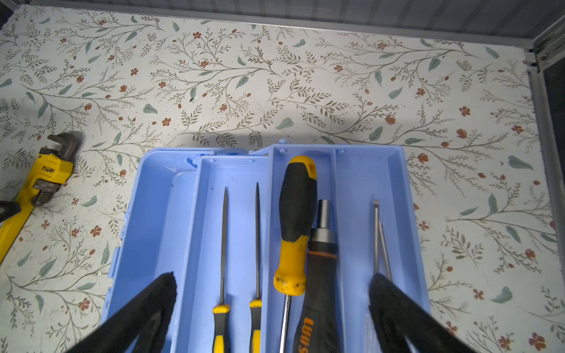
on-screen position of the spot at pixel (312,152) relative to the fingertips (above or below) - above
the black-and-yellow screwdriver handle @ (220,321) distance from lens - 18.9 cm
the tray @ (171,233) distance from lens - 30.3 cm
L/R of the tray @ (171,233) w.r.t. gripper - left
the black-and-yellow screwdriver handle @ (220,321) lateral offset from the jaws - 4.8 cm left
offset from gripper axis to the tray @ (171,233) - 15.1 cm left and 12.7 cm down
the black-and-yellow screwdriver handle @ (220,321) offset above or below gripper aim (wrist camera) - 11.7 cm down
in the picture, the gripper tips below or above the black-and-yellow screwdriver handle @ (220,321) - above
